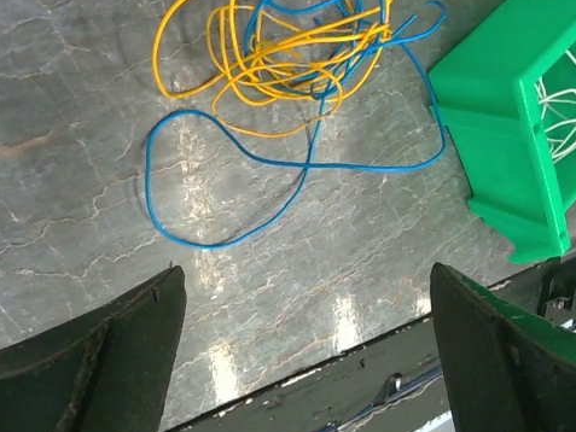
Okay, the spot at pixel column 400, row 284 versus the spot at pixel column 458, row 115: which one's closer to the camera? The spot at pixel column 458, row 115.
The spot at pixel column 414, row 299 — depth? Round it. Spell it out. Thirty-seven centimetres.
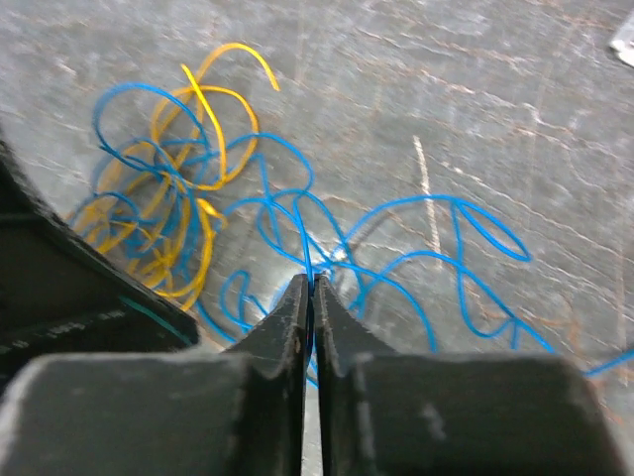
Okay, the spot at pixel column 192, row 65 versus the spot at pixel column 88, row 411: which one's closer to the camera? The spot at pixel column 88, row 411.
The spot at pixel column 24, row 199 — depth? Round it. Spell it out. Twelve centimetres.
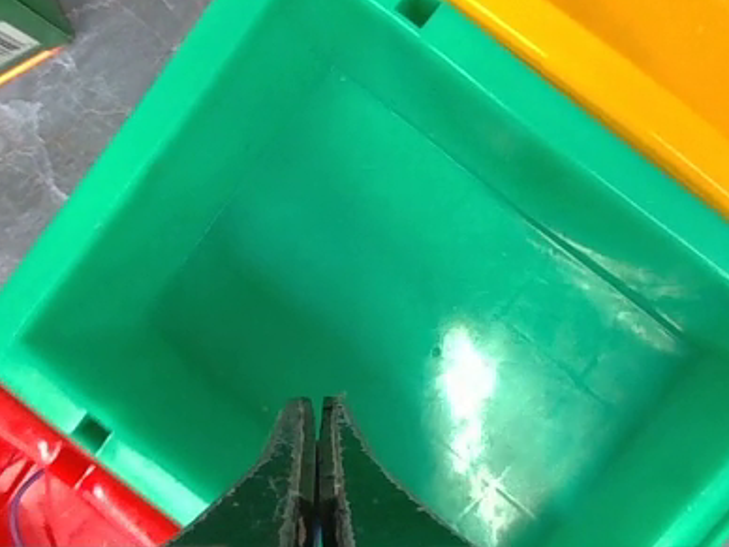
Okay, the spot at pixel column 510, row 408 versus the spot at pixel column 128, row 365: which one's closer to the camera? The spot at pixel column 128, row 365.
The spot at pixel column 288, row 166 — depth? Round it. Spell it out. Twenty-three centimetres.
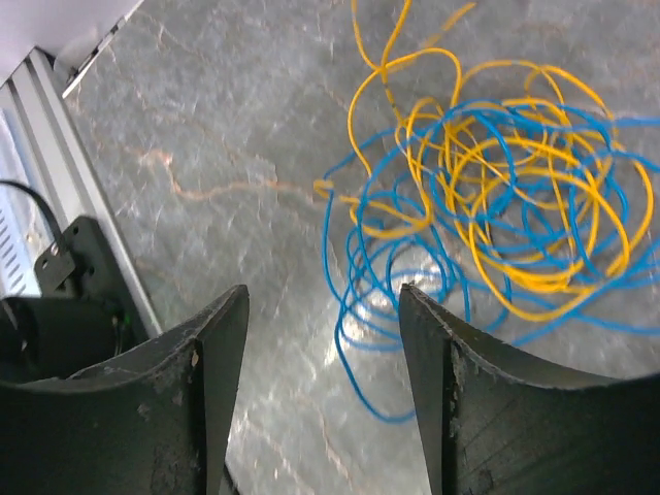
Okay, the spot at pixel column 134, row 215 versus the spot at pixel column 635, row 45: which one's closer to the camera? The spot at pixel column 635, row 45.
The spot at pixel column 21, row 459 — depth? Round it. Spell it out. Four centimetres.
